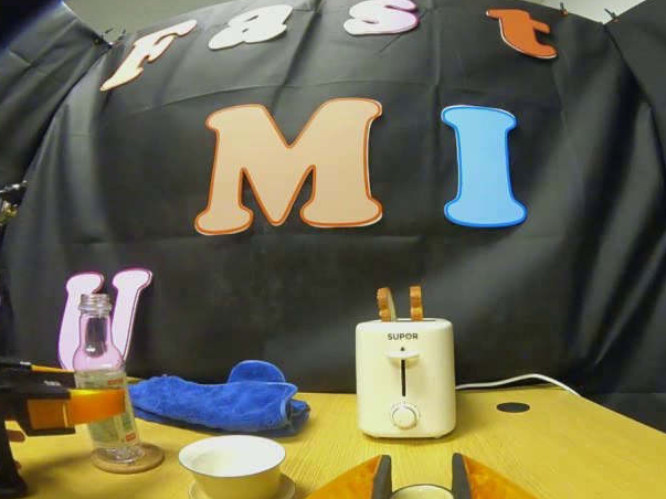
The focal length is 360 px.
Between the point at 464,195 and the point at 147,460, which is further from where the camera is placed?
the point at 464,195

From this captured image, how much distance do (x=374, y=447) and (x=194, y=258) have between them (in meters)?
0.568

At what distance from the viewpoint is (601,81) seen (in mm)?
650

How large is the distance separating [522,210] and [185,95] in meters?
0.890

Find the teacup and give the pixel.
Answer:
(233, 470)

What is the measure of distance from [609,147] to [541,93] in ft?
0.765

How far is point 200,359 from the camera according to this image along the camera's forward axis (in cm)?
71.6

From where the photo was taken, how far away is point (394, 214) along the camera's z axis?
0.681 meters

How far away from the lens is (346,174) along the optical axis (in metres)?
0.705

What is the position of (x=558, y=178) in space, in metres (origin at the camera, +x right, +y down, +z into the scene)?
(0.452, -0.190, 0.620)

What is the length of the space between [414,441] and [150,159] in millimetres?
880

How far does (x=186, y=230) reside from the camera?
74.6 cm

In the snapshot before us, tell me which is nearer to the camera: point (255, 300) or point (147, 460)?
point (147, 460)

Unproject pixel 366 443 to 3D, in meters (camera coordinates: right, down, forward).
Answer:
(0.029, 0.276, 0.385)

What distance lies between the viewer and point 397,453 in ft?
1.127

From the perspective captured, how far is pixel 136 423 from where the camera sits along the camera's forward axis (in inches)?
17.07

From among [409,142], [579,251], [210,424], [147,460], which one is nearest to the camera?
[147,460]

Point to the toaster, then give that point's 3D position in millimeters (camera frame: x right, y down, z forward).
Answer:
(405, 375), at (83, 172, 392)

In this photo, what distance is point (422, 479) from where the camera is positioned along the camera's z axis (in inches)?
10.35
